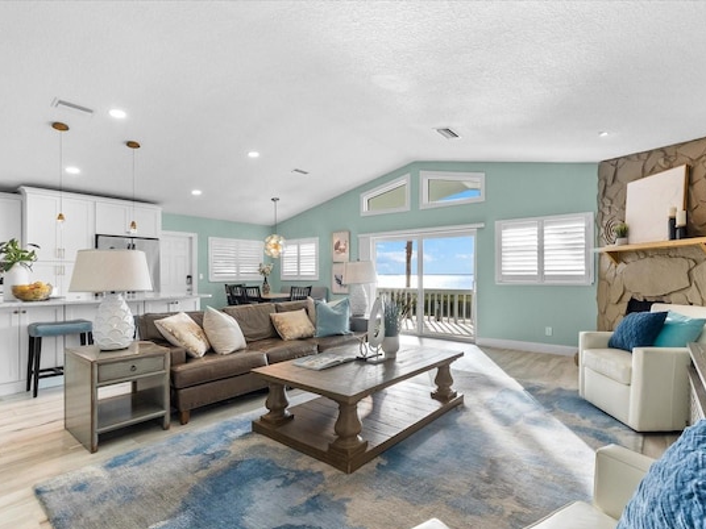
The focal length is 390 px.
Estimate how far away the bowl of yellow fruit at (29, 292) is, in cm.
369.7
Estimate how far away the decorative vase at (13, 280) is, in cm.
367.4
